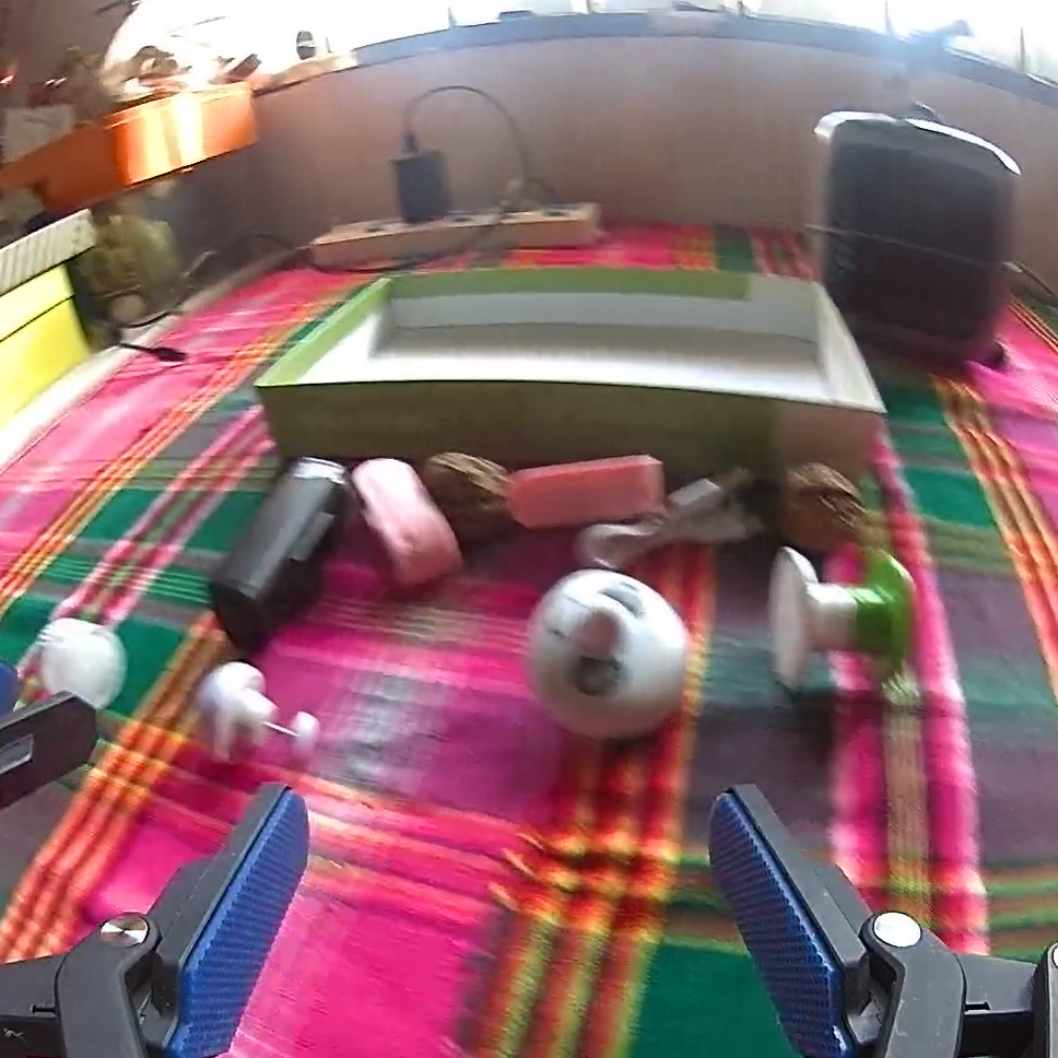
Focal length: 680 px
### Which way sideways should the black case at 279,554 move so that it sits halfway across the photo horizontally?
Right

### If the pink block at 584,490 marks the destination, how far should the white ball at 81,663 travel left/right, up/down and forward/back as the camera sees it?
15.2 cm to the right, then 5.2 cm up, then 2.5 cm forward

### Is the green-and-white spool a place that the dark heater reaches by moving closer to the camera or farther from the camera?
Closer

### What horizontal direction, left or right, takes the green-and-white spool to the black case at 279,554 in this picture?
Left

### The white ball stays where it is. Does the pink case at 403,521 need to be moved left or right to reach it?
Left

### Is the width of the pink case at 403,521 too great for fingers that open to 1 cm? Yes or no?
Yes

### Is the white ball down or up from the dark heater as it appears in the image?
Down

